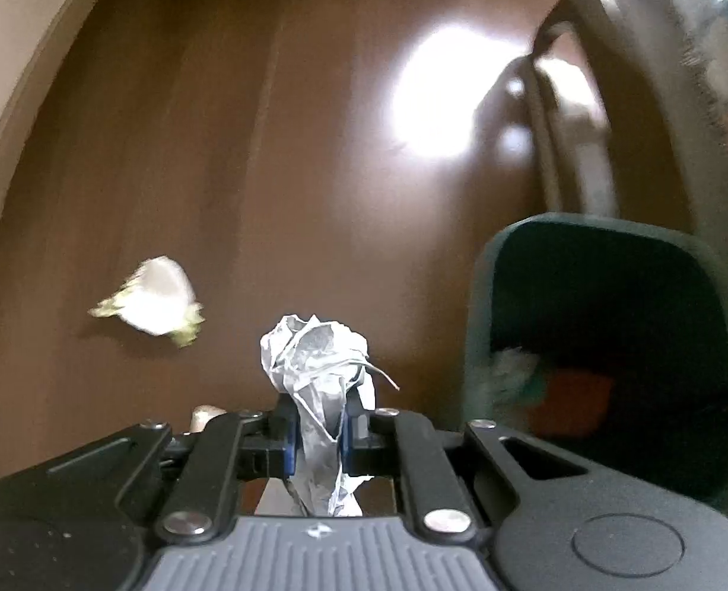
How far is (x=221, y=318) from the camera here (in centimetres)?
54.4

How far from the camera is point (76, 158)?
1.718 ft

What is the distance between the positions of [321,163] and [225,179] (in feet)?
0.470

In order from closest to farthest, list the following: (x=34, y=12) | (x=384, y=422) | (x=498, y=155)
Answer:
(x=384, y=422), (x=34, y=12), (x=498, y=155)

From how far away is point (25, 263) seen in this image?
0.473m

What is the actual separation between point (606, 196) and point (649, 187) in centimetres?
21.4

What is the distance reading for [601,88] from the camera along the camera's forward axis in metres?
0.626

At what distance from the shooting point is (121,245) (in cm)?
52.2

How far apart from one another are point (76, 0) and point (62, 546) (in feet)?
2.614

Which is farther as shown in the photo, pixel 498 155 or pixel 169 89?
pixel 498 155

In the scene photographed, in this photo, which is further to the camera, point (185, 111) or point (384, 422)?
point (185, 111)

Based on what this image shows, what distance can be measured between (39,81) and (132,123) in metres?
0.171

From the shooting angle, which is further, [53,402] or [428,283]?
[428,283]

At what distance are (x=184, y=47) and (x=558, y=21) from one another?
0.719m

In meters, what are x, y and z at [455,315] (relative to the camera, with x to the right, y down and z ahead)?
(0.134, 0.029, 0.644)

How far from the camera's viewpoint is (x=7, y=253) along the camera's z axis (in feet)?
1.529

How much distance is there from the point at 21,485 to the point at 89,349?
0.515 meters

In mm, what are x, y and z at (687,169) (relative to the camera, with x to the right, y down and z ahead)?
(439, -162, 463)

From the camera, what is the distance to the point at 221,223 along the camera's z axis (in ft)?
1.870

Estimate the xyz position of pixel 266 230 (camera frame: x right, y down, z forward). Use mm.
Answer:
(-130, -88, 587)

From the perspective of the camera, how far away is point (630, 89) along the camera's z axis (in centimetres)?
56.1

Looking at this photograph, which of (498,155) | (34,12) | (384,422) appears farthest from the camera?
(498,155)

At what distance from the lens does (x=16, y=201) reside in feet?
1.584
